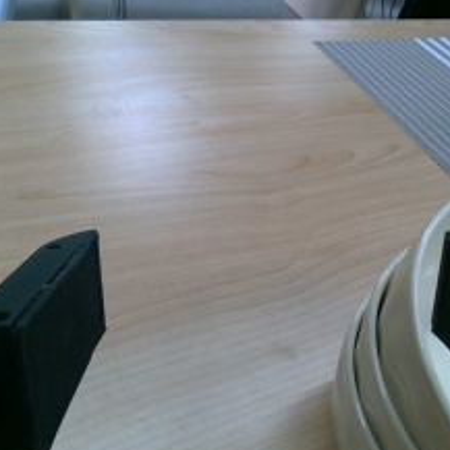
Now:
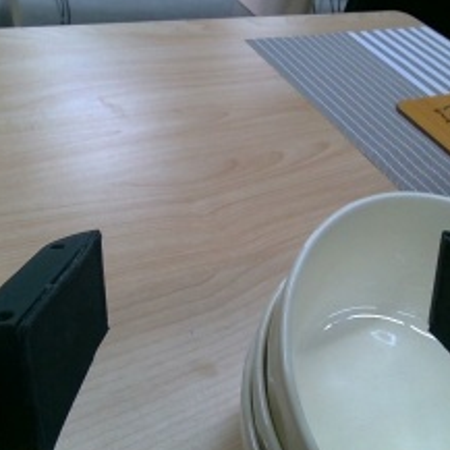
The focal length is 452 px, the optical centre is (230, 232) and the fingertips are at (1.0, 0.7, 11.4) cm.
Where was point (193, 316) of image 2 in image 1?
[273, 300]
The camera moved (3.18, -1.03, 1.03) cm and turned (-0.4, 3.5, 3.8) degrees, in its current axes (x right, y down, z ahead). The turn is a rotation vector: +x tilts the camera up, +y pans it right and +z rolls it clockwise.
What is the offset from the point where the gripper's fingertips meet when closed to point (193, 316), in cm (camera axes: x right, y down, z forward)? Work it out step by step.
Match in image 1: (273, 300)
Lens distortion: small
Corrected for the turn = (273, 300) rotated by (0.4, -3.5, -3.8) degrees = (250, 294)
Disparity in x = 250 - 193 = 57 px
Pixels from centre = 250 - 230 = 20 px
Depth = (focal length × move right - pixels from centre × move ahead) / disparity = (452 × 3.18 - 20 × 1.03) / 57 = (1437.36 - 20.6) / 57 = 1416.76 / 57 = 24.9 cm
Right of the camera = (x - centre x) × depth / focal length = (193 - 230) × 24.9 / 452 = -2.0 cm
Down from the camera = (y - centre y) × depth / focal length = (316 - 232) × 24.9 / 452 = 4.6 cm
From the fingertips = (right, down, depth) - fingertips = (-2.0, 4.6, 24.9) - (1.0, 0.7, 11.4) = (-3.0, 3.9, 13.5) cm
Between the fingers? no
